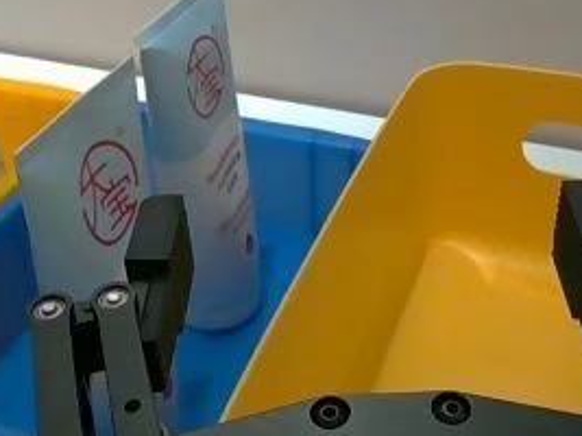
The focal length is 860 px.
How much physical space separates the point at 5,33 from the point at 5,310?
35.3 cm

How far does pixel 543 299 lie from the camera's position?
46.1cm

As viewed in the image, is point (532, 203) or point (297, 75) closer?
point (532, 203)

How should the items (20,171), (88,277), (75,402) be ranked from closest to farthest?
(75,402) < (20,171) < (88,277)

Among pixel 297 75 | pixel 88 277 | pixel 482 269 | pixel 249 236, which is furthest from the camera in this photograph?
pixel 297 75

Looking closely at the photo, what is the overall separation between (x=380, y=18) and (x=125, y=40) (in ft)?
0.700

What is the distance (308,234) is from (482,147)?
0.116 meters

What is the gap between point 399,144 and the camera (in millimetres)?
420

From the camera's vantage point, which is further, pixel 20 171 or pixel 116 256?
pixel 116 256

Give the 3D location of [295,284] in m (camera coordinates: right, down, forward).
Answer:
(0.002, 0.022, 0.301)

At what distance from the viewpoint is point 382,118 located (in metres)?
0.618

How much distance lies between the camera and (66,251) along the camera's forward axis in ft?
0.978

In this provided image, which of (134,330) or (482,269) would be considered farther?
(482,269)

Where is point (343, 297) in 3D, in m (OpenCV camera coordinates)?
(0.022, 0.032, 0.361)

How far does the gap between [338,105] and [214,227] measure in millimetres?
247

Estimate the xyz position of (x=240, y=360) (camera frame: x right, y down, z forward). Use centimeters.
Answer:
(-2.4, 6.9, 43.3)

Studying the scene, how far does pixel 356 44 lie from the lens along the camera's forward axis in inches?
23.04

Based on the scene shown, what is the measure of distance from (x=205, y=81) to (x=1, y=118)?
0.213m

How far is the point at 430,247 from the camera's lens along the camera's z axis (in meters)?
0.489

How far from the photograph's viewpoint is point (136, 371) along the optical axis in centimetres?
15.1

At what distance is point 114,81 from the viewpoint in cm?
30.1

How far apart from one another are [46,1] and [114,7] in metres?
0.062

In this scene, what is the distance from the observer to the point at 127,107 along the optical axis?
314mm
